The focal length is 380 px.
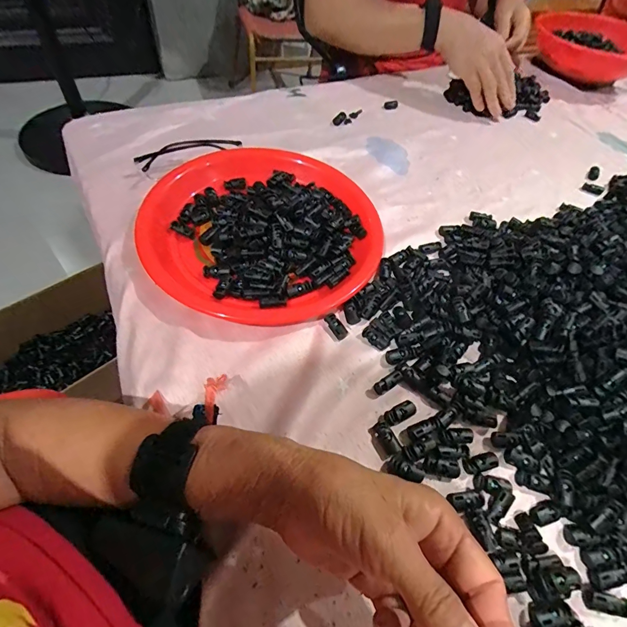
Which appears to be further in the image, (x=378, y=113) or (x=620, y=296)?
(x=378, y=113)

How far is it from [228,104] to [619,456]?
2.111 ft

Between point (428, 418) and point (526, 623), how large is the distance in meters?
0.146

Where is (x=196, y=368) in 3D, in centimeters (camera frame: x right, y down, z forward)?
(-10.3, 4.8, 33.2)

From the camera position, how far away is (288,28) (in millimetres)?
1420

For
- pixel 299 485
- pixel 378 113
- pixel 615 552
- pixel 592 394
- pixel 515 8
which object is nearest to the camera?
pixel 299 485

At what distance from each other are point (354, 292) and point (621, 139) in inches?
24.59

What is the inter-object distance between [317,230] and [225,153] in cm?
17.1

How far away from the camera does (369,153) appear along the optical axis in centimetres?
54.6

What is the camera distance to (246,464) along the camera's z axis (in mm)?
221

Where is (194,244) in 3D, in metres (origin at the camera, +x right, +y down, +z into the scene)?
(-0.130, -0.076, 0.412)

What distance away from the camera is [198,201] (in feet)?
1.421

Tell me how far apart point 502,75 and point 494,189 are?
206mm

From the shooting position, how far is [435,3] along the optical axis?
0.582 metres

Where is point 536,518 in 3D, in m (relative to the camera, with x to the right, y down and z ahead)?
(0.171, 0.157, 0.288)

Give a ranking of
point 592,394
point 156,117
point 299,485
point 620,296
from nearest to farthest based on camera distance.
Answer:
point 299,485 < point 592,394 < point 620,296 < point 156,117

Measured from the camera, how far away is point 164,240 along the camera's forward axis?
40.9 cm

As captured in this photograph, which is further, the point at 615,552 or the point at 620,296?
the point at 620,296

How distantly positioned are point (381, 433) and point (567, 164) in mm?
549

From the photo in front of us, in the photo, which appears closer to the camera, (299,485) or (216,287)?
(299,485)

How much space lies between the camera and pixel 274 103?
1.920ft

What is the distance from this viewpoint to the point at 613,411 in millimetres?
305

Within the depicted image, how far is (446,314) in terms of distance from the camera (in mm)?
375
